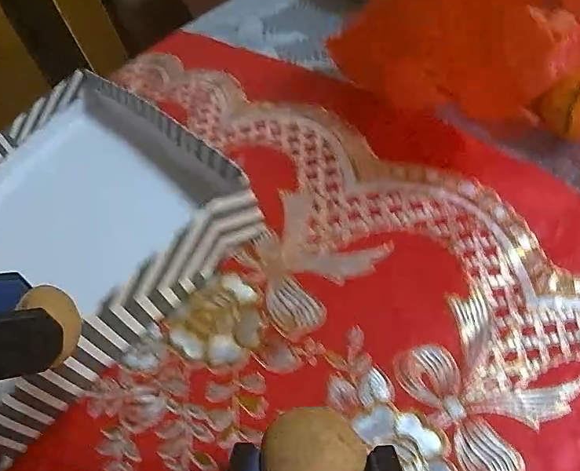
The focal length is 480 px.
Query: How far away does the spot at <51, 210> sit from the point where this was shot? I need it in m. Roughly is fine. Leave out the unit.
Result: 0.30
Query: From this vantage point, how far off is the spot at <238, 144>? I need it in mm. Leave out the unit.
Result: 291
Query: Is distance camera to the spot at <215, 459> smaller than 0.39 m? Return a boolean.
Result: true
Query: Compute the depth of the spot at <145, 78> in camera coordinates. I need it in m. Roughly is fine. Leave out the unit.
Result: 0.38
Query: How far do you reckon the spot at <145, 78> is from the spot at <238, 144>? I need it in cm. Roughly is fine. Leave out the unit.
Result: 14
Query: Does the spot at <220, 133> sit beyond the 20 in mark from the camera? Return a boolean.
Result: false
